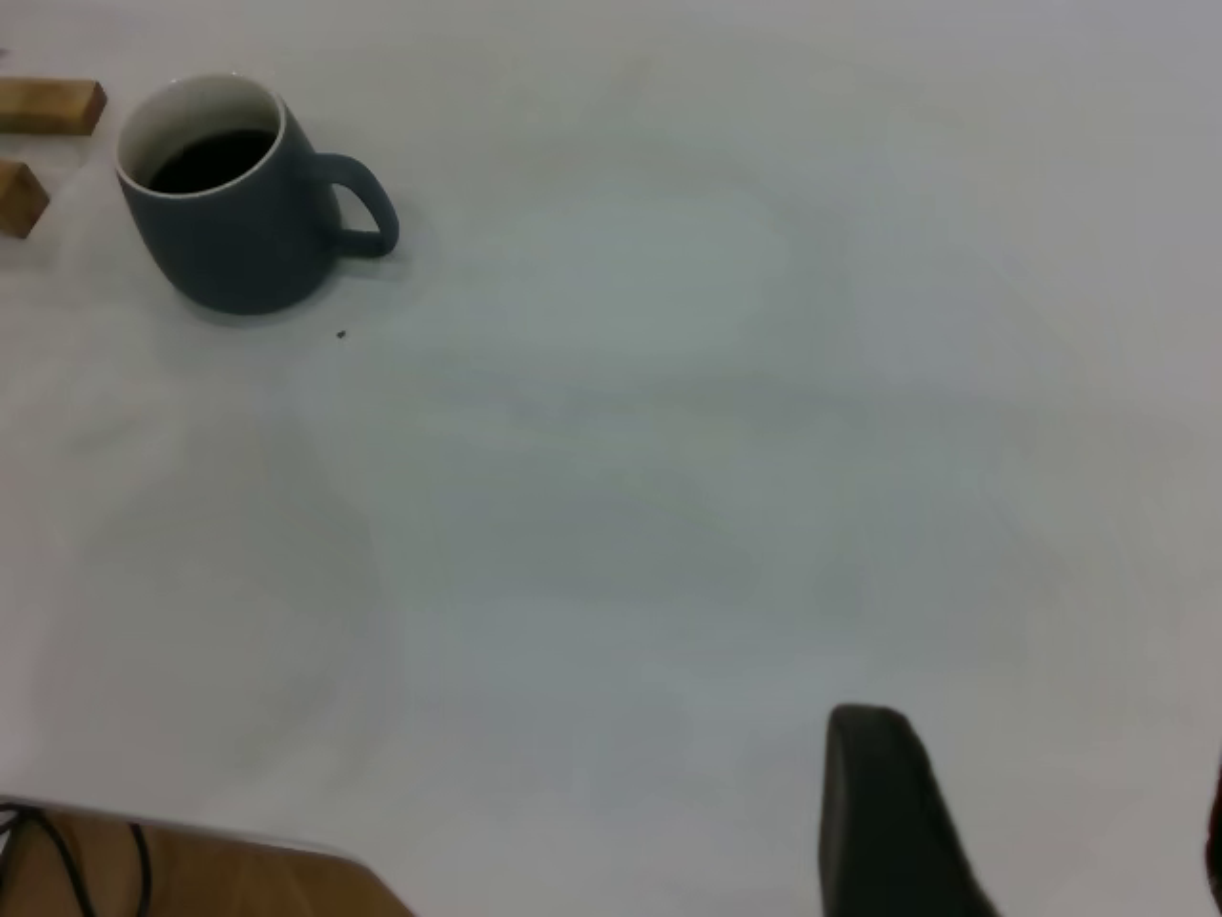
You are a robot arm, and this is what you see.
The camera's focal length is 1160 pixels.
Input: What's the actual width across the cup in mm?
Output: 93 mm, roughly.
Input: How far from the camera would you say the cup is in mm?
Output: The depth is 546 mm.
